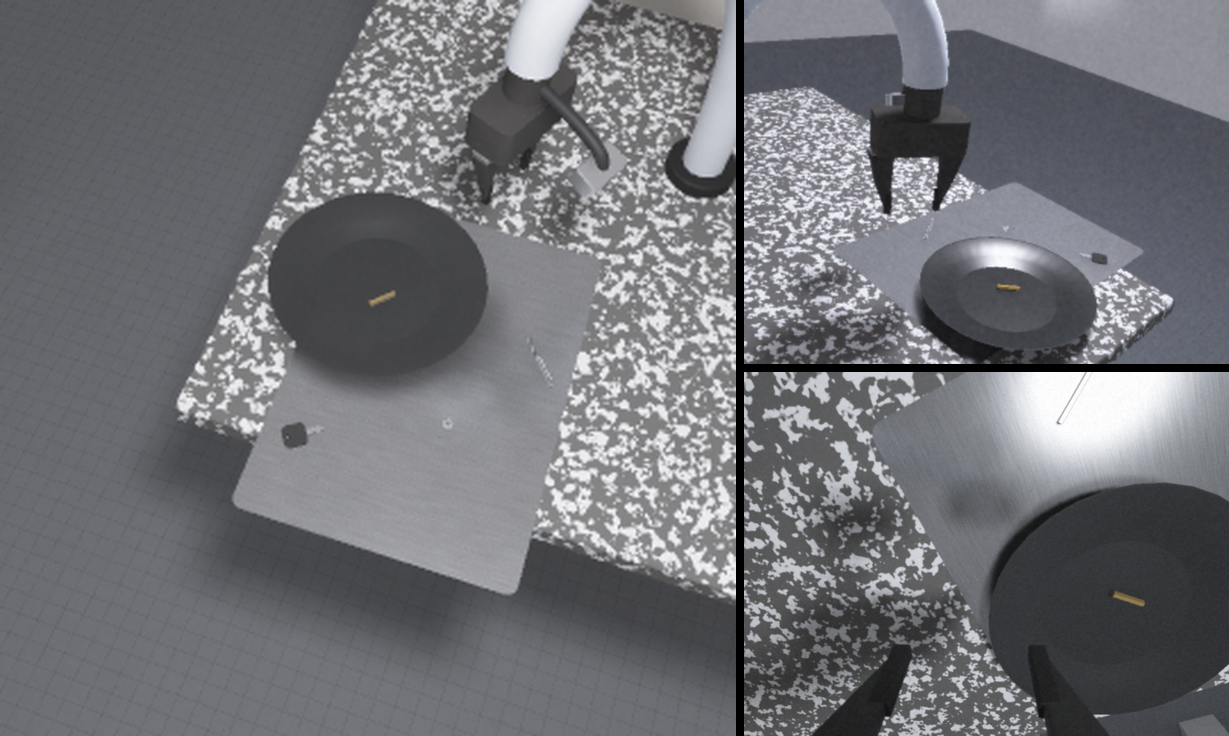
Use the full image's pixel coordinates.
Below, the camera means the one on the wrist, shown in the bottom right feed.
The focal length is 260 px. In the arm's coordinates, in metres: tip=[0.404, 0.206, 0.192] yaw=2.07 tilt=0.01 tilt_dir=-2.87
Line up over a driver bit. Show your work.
Driver bit: pixel (1074, 397)
Where the gripper would land: (978, 555)
Offset right in the picture ~ 0.074 m
Offset up in the picture ~ 0.129 m
Picture right, in the arm's axes = (cos(yaw), sin(yaw)) = (cos(2.07), sin(2.07)) = (-0.479, 0.878)
Picture up, in the arm's axes = (-sin(yaw), cos(yaw)) = (-0.878, -0.479)
Move = offset right * picture right + offset up * picture up = 0.074 * (-0.479, 0.878) + 0.129 * (-0.878, -0.479) = (-0.149, 0.003) m
New position = tip + move = (0.404, 0.206) + (-0.149, 0.003) = (0.255, 0.209) m
Length of the move = sqrt((-0.149)**2 + 0.003**2) = 0.149 m
Lined up to begin with (within 0.02 m)? 0.149 >= 0.02, so no
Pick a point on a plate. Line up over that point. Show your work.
Plate: pixel (1108, 633)
Where the gripper would land: (978, 555)
Offset right in the picture ~ 0.138 m
Offset up in the picture ~ -0.090 m
Picture right, in the arm's axes = (cos(yaw), sin(yaw)) = (cos(2.07), sin(2.07)) = (-0.479, 0.878)
Picture up, in the arm's axes = (-sin(yaw), cos(yaw)) = (-0.878, -0.479)
Move = offset right * picture right + offset up * picture up = 0.138 * (-0.479, 0.878) + (-0.090) * (-0.878, -0.479) = (0.013, 0.164) m
New position = tip + move = (0.404, 0.206) + (0.013, 0.164) = (0.417, 0.370) m
Length of the move = sqrt(0.013**2 + 0.164**2) = 0.165 m
Lined up to begin with (within 0.02 m)? 0.165 >= 0.02, so no
